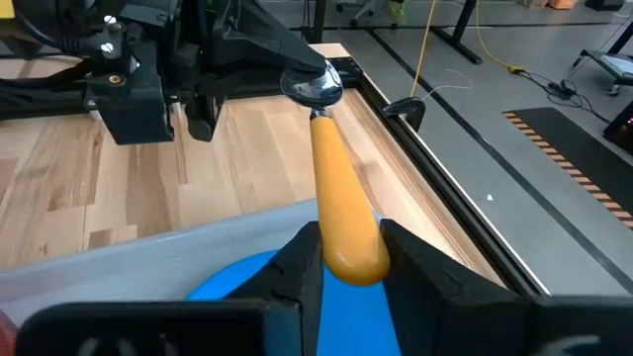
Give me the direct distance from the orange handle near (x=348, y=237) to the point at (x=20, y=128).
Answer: Around 522 millimeters
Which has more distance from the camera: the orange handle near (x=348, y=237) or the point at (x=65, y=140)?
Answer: The point at (x=65, y=140)
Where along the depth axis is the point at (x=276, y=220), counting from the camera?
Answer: Around 347 millimeters
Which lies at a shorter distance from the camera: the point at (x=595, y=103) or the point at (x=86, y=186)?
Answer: The point at (x=86, y=186)
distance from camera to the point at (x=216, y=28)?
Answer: Around 196 millimeters
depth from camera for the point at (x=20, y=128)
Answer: Around 416 millimeters
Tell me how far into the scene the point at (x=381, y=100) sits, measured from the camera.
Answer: Around 537 millimeters
